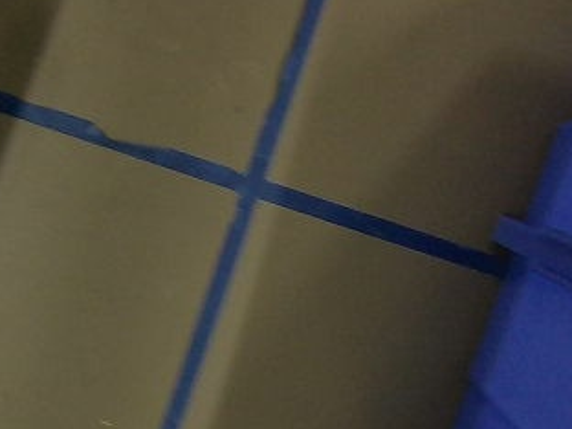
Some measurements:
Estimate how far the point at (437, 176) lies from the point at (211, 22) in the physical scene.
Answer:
~0.137 m
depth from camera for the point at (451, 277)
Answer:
~0.452 m
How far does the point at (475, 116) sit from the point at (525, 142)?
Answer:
~0.029 m
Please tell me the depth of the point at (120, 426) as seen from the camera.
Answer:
~0.443 m
